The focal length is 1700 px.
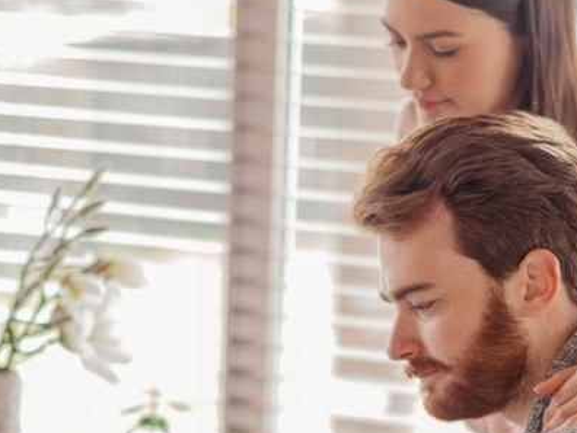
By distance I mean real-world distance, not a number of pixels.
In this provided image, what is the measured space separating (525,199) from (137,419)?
1564 mm

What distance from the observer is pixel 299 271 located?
2.92 m

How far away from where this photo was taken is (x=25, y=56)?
120 inches

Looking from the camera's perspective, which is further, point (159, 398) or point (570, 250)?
point (159, 398)

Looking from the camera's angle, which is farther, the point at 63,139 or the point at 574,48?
the point at 63,139

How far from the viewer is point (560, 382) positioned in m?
1.53

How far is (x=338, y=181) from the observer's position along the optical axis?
9.44 feet

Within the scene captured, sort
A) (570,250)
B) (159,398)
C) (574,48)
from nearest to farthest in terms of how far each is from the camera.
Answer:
(570,250), (574,48), (159,398)

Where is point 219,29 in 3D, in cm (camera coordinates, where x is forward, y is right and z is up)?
(292, -12, 32)

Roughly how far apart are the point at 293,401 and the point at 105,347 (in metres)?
0.58

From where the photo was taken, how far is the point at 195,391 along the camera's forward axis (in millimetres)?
3019

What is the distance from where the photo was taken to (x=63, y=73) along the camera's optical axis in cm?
303

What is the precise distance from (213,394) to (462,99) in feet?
3.67

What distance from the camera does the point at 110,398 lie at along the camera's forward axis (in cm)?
308

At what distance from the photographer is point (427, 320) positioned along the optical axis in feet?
5.43

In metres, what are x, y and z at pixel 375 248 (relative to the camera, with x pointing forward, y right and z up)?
(2.84, 0.15, -0.05)

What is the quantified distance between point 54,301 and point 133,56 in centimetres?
62

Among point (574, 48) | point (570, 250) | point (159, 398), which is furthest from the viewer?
point (159, 398)

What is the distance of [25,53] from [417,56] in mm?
1175

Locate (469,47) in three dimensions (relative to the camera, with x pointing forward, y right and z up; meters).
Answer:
(2.03, 0.22, 0.20)

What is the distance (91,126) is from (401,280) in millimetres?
1461

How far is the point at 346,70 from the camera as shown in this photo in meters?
2.85

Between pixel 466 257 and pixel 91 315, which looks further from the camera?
pixel 91 315
